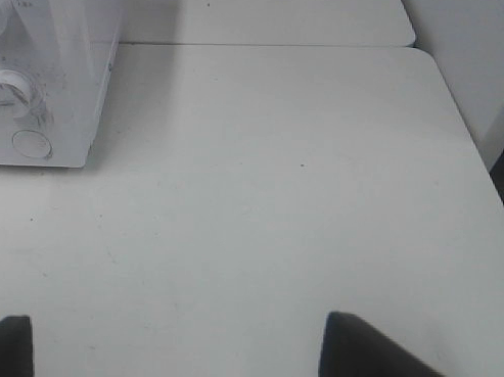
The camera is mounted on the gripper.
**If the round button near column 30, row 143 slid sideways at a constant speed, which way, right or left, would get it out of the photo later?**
Right

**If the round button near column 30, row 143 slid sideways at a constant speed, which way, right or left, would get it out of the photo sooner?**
Left

